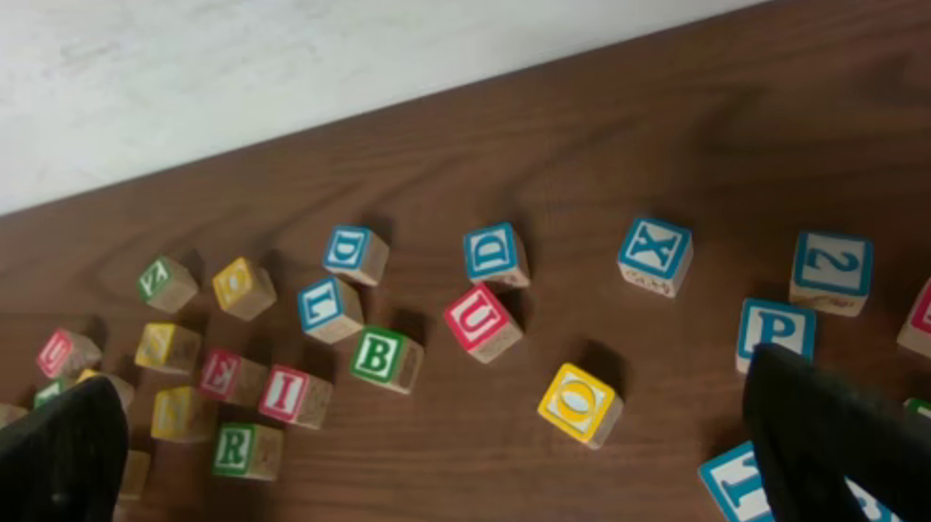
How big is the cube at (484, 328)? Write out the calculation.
Real size ~ 3.8 cm
Edges: (461, 298), (501, 351)
Apparent size = sqrt((501 - 461)**2 + (351 - 298)**2) = 66 px
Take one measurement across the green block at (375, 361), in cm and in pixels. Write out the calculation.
Real size ~ 2.9 cm
Edges: (370, 379), (386, 330)
Apparent size = sqrt((386 - 370)**2 + (379 - 330)**2) = 52 px
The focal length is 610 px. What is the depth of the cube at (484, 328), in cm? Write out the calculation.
Depth = focal length * real size / apparent size = 610 * 3.8 / 66 = 35.1 cm
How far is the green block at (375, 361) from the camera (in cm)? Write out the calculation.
Depth = focal length * real size / apparent size = 610 * 2.9 / 52 = 34.0 cm
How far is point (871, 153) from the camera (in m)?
0.329
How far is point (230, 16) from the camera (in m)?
0.419
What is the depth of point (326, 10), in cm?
41.5
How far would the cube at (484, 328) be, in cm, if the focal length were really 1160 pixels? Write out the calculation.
Depth = focal length * real size / apparent size = 1160 * 3.8 / 66 = 66.8 cm
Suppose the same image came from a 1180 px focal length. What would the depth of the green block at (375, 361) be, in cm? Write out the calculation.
Depth = focal length * real size / apparent size = 1180 * 2.9 / 52 = 65.8 cm
